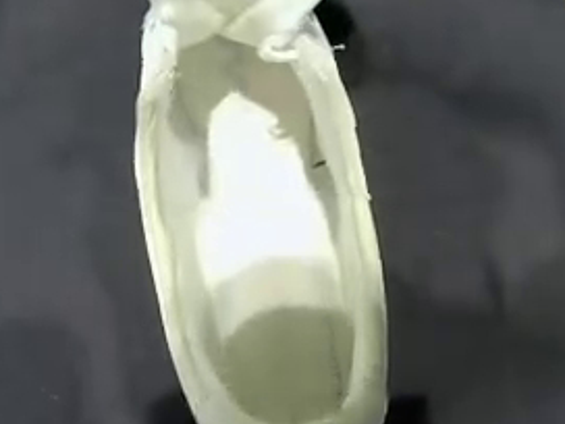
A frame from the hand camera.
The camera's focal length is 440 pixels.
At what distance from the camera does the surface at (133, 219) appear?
0.235 m or so.
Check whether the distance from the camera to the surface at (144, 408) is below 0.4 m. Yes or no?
yes
